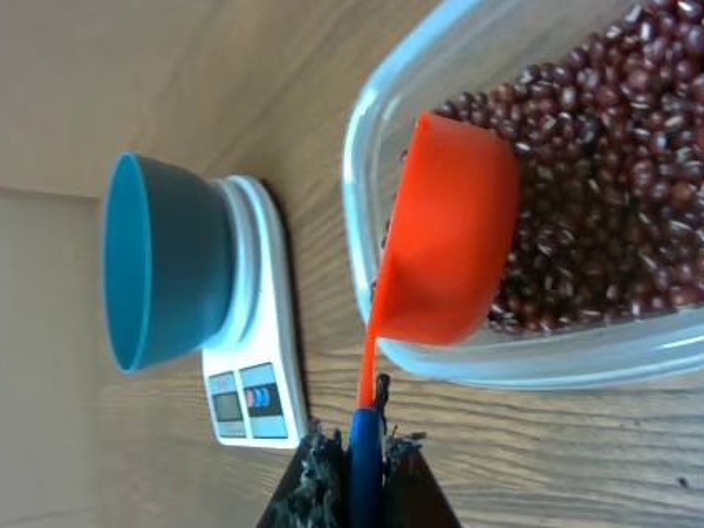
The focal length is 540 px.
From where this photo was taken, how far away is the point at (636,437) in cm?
18.8 centimeters
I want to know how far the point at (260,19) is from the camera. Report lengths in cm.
47.0 centimeters
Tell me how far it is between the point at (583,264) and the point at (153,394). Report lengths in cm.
68.4 centimeters
